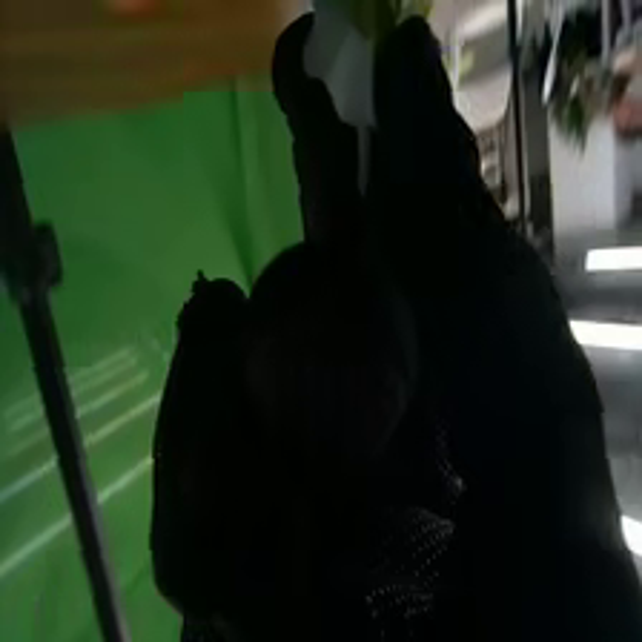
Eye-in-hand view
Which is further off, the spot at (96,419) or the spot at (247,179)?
I'd go with the spot at (247,179).

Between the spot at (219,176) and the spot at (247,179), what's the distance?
11.0 centimeters

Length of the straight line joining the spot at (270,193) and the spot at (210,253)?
Around 27.5 centimeters, point to point.

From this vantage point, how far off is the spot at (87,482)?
The depth is 28.9 centimeters.

